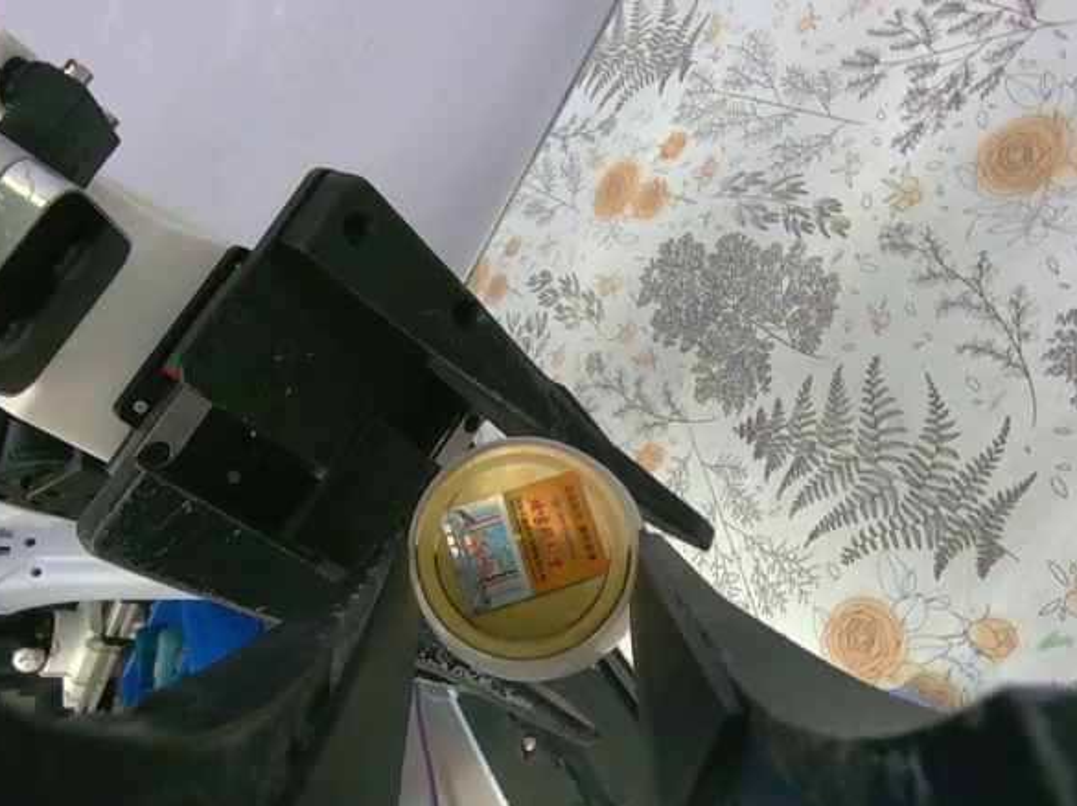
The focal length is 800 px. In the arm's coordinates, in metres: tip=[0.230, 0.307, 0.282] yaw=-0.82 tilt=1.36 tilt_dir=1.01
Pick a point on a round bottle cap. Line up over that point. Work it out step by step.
Round bottle cap: pixel (523, 538)
Spot straight below the gripper: (1055, 654)
Gap right in the picture ≈ 0.008 m, ignoring height (the point only appears left of the landing spot because of the viewpoint)
Gap up in the picture ≈ 0.000 m
Picture right, in the arm's axes = (cos(yaw), sin(yaw)) = (cos(-0.82), sin(-0.82)) = (0.682, -0.731)
Picture up, in the arm's axes = (-sin(yaw), cos(yaw)) = (0.731, 0.682)
Move = gap right · picture right + gap up · picture up = 0.008 · (0.682, -0.731) + 0.000 · (0.731, 0.682) = (0.005, -0.006) m
Goal = tip + move = (0.230, 0.307) + (0.005, -0.006) = (0.235, 0.301) m
Length of the move = √(0.005² + (-0.006)²) = 0.008 m
Lined up already (within 0.02 m)? 0.008 < 0.02, so yes
